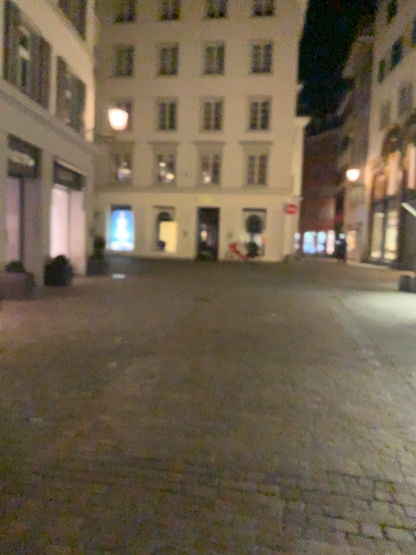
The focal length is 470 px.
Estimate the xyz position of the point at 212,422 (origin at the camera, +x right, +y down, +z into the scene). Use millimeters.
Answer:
(38, 1114, 3453)

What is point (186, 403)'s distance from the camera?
3824mm

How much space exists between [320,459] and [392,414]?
1.17m

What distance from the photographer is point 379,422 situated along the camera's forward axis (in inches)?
143

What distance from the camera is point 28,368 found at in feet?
15.0

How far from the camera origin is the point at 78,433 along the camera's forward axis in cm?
322

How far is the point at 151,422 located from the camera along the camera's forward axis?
11.2ft

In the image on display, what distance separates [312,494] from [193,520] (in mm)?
704

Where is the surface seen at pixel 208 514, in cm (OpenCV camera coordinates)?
(0, 121, 234)

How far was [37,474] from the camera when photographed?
106 inches

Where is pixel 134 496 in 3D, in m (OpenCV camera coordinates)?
(-0.38, 1.18, 2.47)

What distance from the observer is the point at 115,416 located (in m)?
3.53

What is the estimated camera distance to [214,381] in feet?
14.4

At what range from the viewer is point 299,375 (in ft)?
15.3

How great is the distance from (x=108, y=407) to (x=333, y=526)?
1984 millimetres
